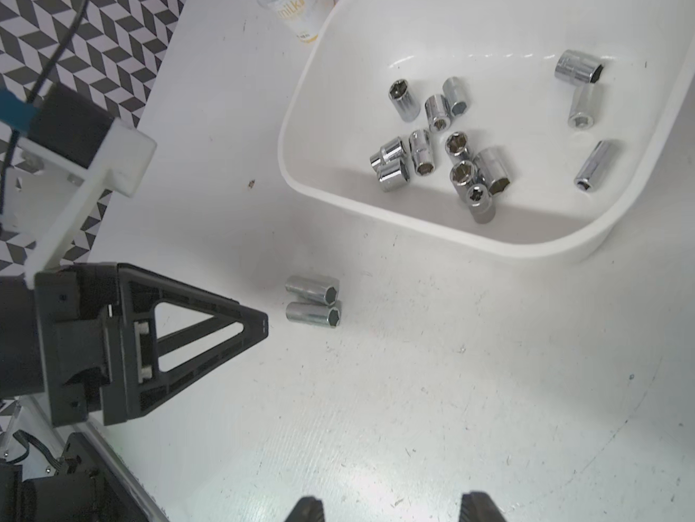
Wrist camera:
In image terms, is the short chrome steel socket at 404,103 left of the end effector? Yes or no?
No.
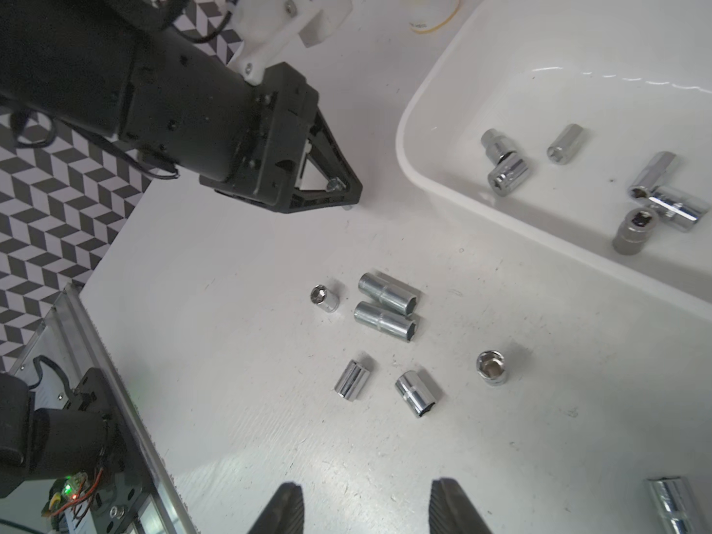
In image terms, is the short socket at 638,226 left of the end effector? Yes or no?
No.
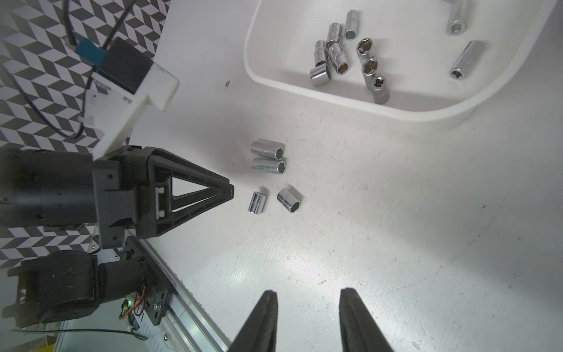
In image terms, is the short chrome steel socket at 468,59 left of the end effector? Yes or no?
No.
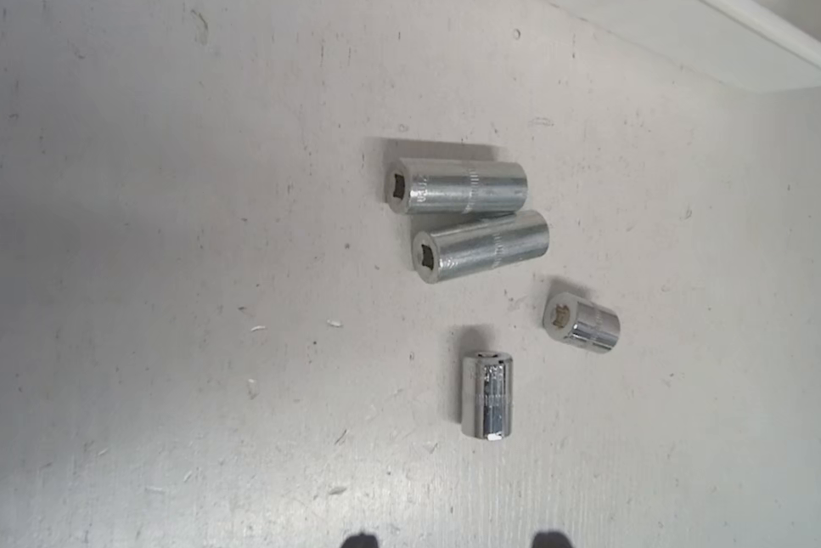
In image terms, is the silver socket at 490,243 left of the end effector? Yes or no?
No.
